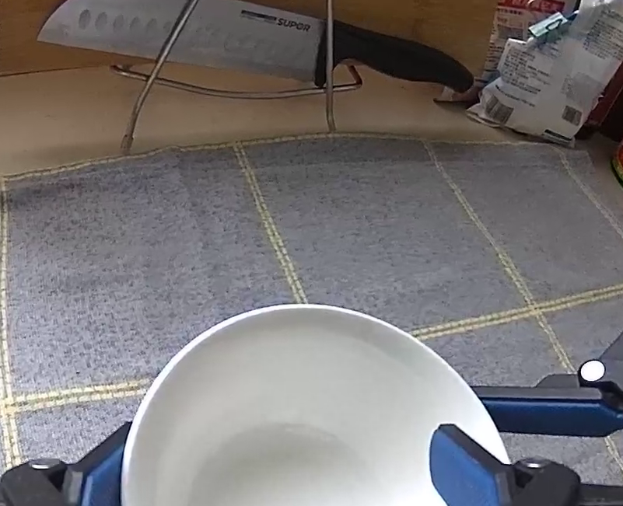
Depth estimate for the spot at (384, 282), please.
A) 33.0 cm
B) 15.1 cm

A

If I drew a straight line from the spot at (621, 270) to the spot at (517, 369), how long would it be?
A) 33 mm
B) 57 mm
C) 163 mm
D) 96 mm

C

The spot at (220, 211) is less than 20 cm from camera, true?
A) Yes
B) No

B

